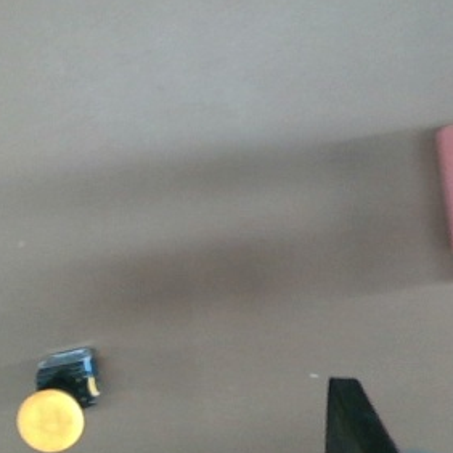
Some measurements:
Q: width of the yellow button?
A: 0.040 metres
